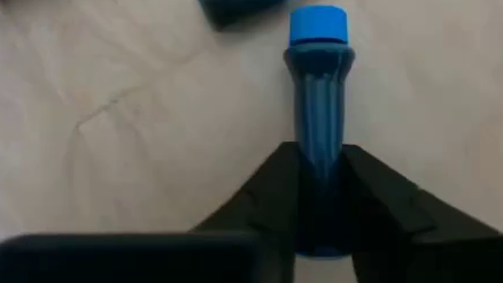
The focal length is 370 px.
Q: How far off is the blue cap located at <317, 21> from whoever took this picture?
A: About 9.5 centimetres from the camera.
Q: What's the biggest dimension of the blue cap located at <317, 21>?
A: Approximately 1.5 centimetres.
